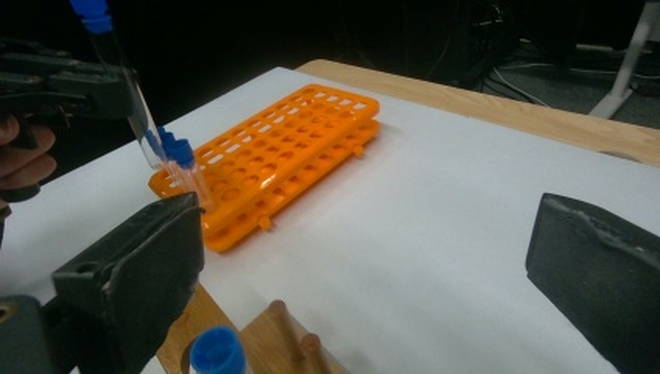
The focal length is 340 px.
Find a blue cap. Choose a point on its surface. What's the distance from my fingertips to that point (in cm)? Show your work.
Where the fingertips would meet: at (356, 206), depth: about 11.2 cm
Blue cap: at (217, 351), depth: about 11.7 cm
Forward = object depth - fingertip depth = 11.7 - 11.2 = 0.5 cm
Right of the fingertips: about -4.8 cm
Down from the fingertips: about 5.1 cm
Straight-line distance = sqrt(forward^2 + right^2 + down^2) = sqrt(0.5^2 + (-4.8)^2 + 5.1^2) = 7.0 cm
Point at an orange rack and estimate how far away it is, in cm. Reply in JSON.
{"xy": [265, 161], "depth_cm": 33.8}
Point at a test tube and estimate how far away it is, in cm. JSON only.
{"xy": [108, 58], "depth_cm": 19.3}
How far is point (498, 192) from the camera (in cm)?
31.2
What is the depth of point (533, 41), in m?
1.762
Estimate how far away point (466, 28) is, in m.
1.453
